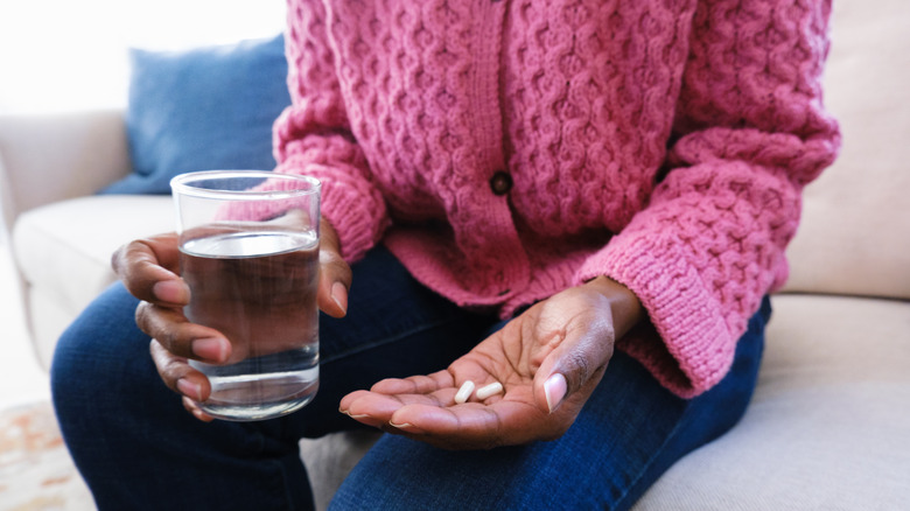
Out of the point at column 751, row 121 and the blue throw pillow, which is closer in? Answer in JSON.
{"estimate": "point at column 751, row 121"}
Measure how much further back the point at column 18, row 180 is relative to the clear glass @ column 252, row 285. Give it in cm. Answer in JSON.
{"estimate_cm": 83.7}
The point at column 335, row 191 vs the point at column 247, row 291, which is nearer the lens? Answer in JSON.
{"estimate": "point at column 247, row 291"}
